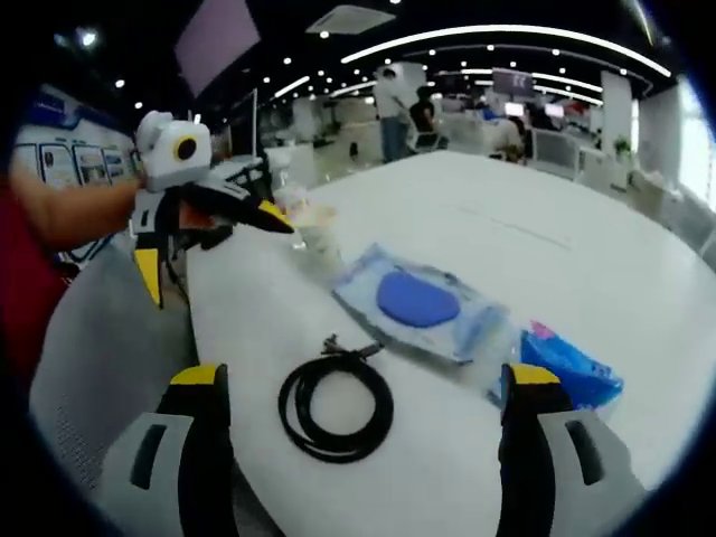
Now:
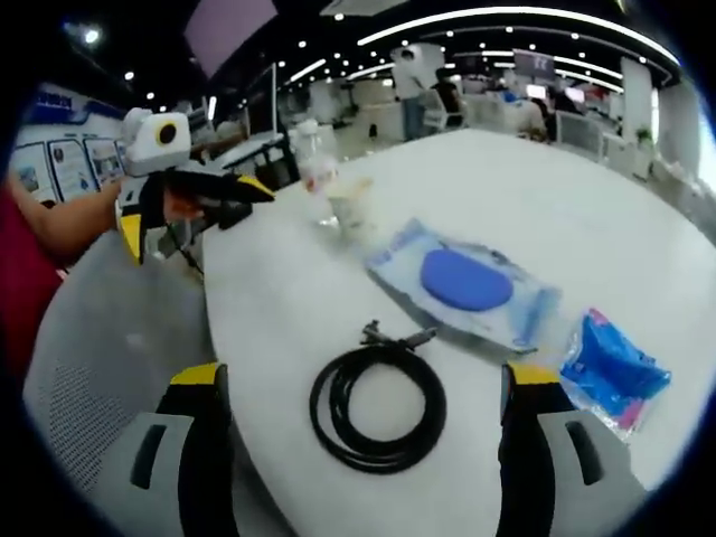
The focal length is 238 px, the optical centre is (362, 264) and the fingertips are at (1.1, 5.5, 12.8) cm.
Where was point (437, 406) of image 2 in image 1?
[385, 407]
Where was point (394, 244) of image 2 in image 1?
[355, 268]
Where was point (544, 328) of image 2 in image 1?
[485, 341]
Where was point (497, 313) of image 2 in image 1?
[442, 329]
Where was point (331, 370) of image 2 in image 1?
[297, 376]
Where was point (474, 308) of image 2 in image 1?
[421, 324]
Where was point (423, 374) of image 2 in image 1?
[373, 380]
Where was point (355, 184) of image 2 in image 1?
[321, 214]
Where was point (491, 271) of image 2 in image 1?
[441, 291]
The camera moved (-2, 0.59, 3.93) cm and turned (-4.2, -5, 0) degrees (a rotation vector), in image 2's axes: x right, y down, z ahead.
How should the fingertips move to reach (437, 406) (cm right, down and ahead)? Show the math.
In image 1: (385, 407)
Lens distortion: too large to triangulate
Depth by eye: about 14.6 cm
Right of the camera: about 5.5 cm
Down from the camera: about 10.4 cm
Offset = (right, down, depth) - fingertips = (5.5, 10.4, 14.6) - (1.1, 5.5, 12.8) = (4.4, 4.9, 1.8) cm
Is that point where the fingertips would close? no
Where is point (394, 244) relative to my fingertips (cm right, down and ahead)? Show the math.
In image 1: (355, 268)
Lens distortion: small
With the camera's turn undone = (355, 268) rotated by (4.2, 5, 0) degrees = (376, 251)
Disparity in x = 376 - 394 = -18 px
Pixels from centre = 376 - 362 = 14 px
Depth = (focal length * move right - pixels from centre * move ahead) / disparity = (238 * (-2) - 14 * 3.93) / (-18) = (-476 - 55.02) / (-18) = -531.02 / (-18) = 29.5 cm
Right of the camera = (x - centre x) * depth / focal length = (394 - 362) * 29.5 / 238 = 4.0 cm
Down from the camera = (y - centre y) * depth / focal length = (244 - 264) * 29.5 / 238 = -2.5 cm
Offset = (right, down, depth) - fingertips = (4.0, -2.5, 29.5) - (1.1, 5.5, 12.8) = (2.9, -8.0, 16.7) cm
Is that point where the fingertips would close? no
